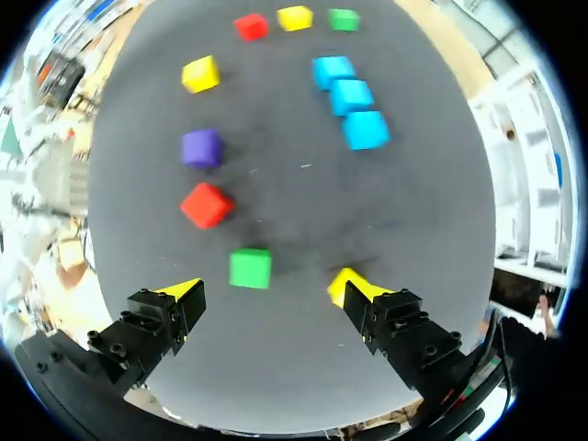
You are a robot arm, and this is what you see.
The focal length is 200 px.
The depth of the green cube @ [249, 268] is 15.5 cm.
The distance from the camera to the spot at pixel [121, 228] is 20.0 cm.
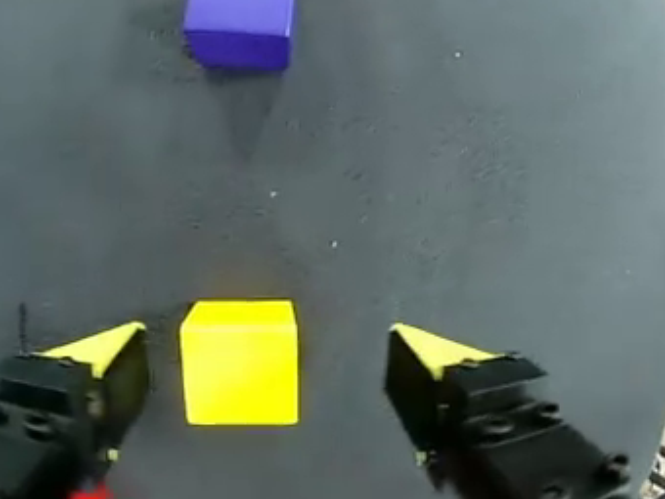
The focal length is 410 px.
The depth of the purple cube @ [241, 2] is 9.4 cm.
The distance from the camera to the spot at pixel [276, 388] is 10.3 cm.
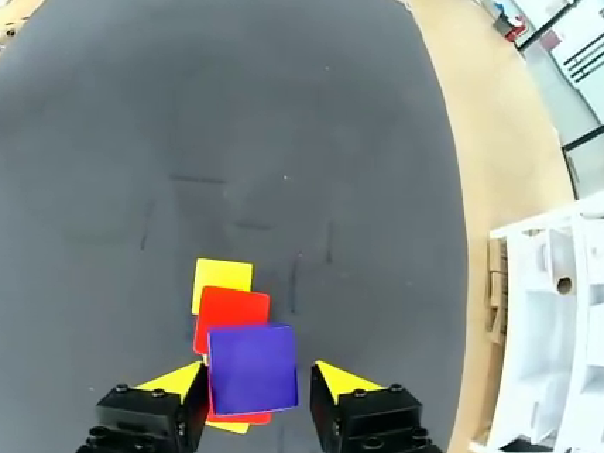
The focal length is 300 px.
The depth of the purple cube @ [254, 369] is 8.9 cm.
The distance from the camera to the spot at pixel [452, 263] is 30.1 cm.
